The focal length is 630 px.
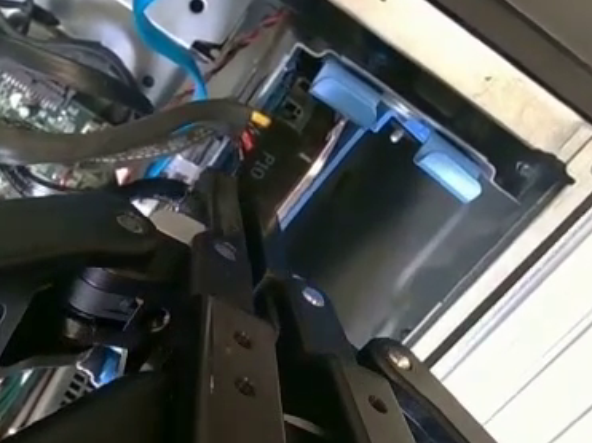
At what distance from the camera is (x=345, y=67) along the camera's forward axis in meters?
0.15

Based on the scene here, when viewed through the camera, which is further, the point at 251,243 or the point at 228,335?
the point at 251,243

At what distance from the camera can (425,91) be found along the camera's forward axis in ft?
0.50

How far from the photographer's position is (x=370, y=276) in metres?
0.22

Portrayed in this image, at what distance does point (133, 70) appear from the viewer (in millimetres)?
287

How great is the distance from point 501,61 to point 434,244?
6.9 cm

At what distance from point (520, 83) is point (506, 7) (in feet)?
0.05

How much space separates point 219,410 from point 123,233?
4.2 centimetres

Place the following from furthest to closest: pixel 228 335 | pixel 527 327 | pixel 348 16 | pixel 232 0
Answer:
pixel 527 327 → pixel 232 0 → pixel 348 16 → pixel 228 335

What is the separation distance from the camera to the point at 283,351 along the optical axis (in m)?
0.12

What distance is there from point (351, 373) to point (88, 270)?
0.149 ft

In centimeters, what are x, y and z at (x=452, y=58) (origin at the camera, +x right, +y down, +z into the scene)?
(3.2, -3.4, 13.8)

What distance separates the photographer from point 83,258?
9.7 cm

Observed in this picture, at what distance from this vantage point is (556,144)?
14.6 cm

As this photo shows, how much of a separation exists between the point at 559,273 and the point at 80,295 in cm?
29.4

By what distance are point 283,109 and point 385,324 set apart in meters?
0.07

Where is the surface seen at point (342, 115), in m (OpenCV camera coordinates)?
(0.011, -0.026, 0.157)

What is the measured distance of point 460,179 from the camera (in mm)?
156

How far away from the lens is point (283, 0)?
15.0cm

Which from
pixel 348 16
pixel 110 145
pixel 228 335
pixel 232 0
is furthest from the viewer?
pixel 232 0

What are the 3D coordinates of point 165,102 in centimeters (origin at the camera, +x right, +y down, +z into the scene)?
(-6.2, -5.6, 29.4)

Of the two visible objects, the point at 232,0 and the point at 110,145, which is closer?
the point at 110,145

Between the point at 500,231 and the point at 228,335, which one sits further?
the point at 500,231
